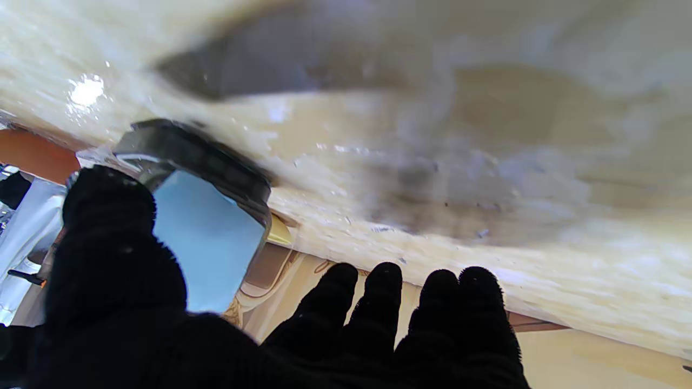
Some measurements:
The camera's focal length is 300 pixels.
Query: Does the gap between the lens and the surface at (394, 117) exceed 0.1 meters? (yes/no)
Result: No
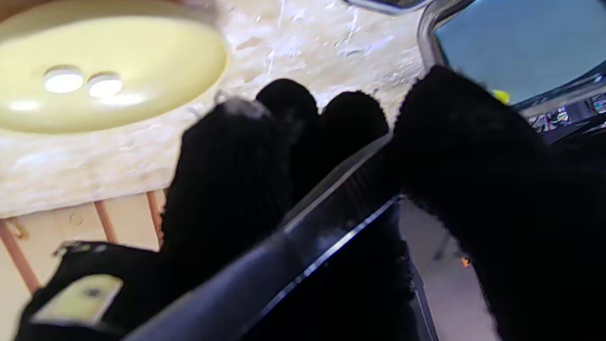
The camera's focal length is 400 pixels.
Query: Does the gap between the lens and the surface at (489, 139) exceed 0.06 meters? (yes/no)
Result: Yes
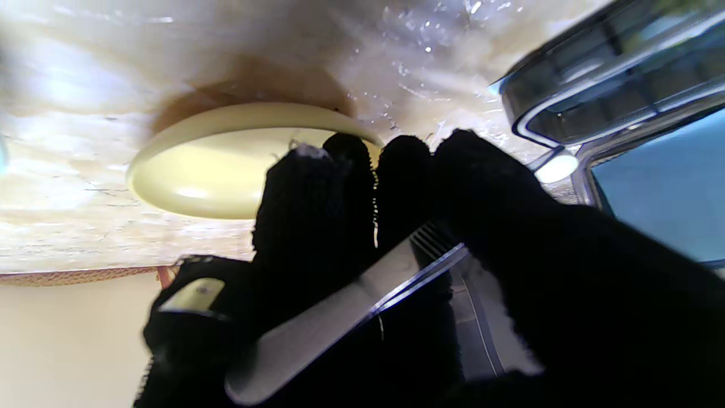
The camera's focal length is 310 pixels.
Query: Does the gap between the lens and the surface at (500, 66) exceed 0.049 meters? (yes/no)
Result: Yes
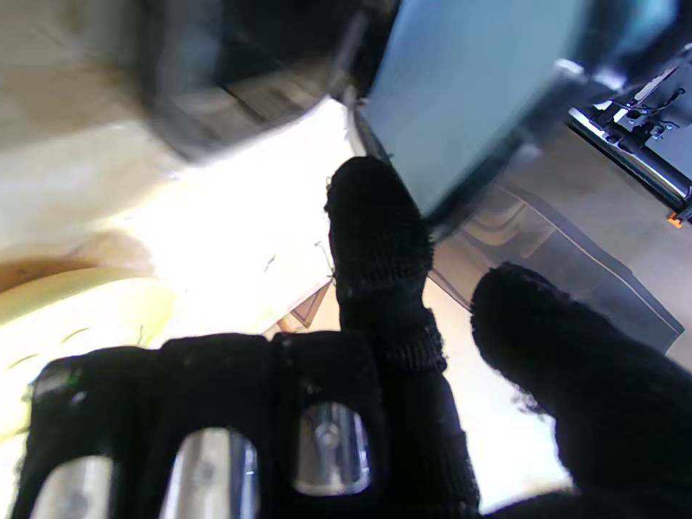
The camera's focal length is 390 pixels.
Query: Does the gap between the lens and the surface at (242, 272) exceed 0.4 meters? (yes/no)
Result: No
